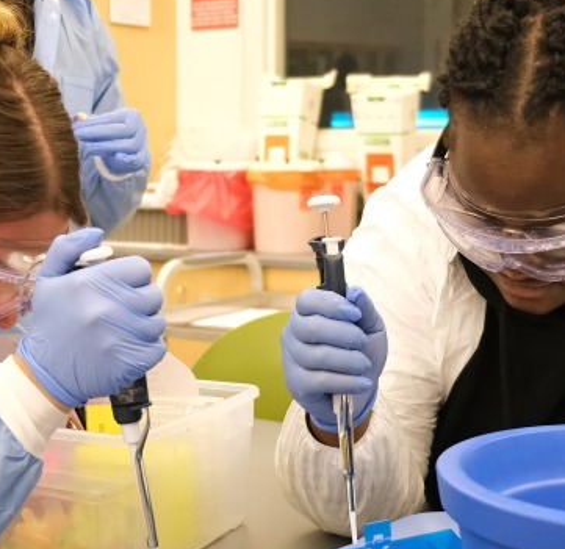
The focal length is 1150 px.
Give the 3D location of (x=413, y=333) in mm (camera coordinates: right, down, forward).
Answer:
(152, 69, 1340)

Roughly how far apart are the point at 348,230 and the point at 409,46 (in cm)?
88

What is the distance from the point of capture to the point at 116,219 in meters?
2.20

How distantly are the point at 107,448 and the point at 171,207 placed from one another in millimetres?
2657

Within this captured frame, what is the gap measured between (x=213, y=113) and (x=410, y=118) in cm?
91

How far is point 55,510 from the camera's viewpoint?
113 centimetres

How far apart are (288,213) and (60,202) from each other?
240cm

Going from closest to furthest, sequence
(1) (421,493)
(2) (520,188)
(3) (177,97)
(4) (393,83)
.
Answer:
(2) (520,188) → (1) (421,493) → (4) (393,83) → (3) (177,97)

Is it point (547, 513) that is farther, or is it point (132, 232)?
point (132, 232)

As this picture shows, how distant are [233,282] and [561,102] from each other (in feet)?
8.40

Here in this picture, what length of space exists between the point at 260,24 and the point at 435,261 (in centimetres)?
289

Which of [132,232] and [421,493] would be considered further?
[132,232]

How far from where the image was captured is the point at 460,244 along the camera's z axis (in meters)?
1.16

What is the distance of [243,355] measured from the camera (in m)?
2.04

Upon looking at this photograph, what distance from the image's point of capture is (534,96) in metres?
1.07

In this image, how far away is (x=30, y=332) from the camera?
986 millimetres

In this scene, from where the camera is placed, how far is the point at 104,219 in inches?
85.9

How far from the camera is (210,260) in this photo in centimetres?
333

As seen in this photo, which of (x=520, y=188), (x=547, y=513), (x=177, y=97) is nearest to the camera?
(x=547, y=513)

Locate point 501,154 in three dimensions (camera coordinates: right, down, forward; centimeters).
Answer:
(21, -11, 108)

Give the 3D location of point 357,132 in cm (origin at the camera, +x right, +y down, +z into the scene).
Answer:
(23, -44, 357)

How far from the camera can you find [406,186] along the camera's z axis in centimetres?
141

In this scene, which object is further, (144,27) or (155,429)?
(144,27)
